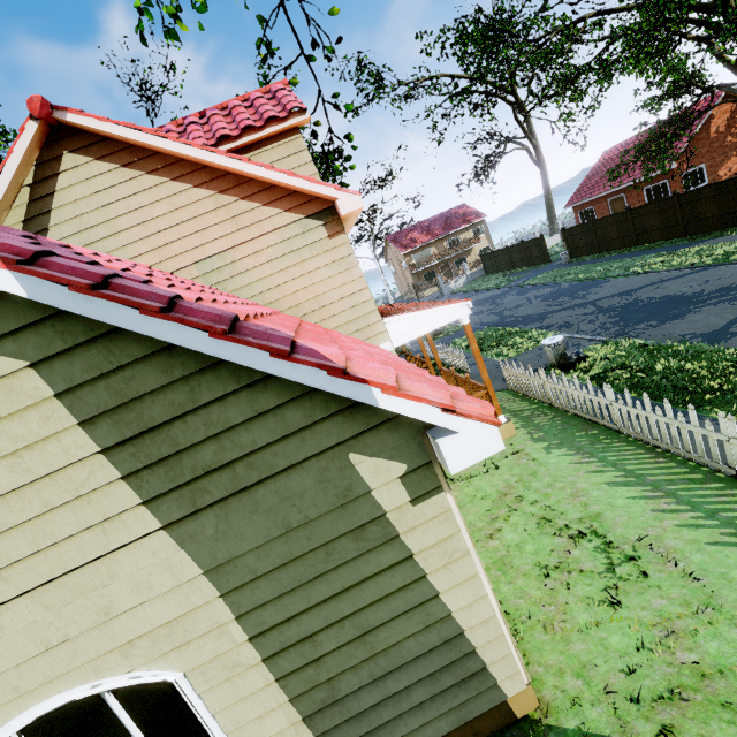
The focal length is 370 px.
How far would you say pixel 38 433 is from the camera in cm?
265

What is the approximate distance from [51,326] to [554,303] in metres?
21.2

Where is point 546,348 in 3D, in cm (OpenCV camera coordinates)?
(556, -63, 1152)

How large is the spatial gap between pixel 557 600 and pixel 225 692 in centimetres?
407

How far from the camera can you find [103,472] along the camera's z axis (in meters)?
2.77

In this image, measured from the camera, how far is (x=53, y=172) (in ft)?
21.6

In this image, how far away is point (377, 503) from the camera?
3166mm

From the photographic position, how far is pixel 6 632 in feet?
9.30

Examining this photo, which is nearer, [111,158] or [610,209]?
[111,158]

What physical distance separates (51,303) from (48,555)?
6.43 ft

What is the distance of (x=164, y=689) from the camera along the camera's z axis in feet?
10.4

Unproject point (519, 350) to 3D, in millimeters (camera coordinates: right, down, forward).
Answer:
(6084, -717, 14805)

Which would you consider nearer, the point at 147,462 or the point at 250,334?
the point at 250,334

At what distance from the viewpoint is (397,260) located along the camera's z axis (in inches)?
2183

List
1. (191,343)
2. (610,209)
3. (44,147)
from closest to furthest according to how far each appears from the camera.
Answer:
1. (191,343)
2. (44,147)
3. (610,209)

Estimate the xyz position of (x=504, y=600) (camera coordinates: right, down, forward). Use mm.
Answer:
(1892, 3217, 5109)

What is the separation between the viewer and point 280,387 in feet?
9.50

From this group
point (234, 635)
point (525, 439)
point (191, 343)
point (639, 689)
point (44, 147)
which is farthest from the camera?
point (525, 439)

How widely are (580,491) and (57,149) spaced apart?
36.2 feet

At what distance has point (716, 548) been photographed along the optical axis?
4.68 metres

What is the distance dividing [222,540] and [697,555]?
5702 millimetres

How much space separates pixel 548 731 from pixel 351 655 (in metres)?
2.19

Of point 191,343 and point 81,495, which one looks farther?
point 81,495
